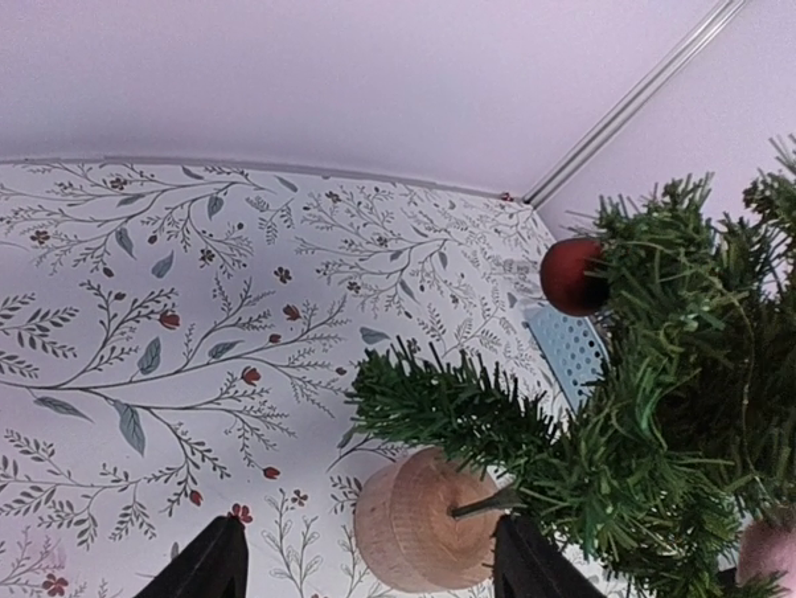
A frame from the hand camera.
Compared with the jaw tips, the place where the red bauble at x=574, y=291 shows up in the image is higher.
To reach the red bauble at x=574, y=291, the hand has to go right.
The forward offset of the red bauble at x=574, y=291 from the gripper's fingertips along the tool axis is 6 inches.
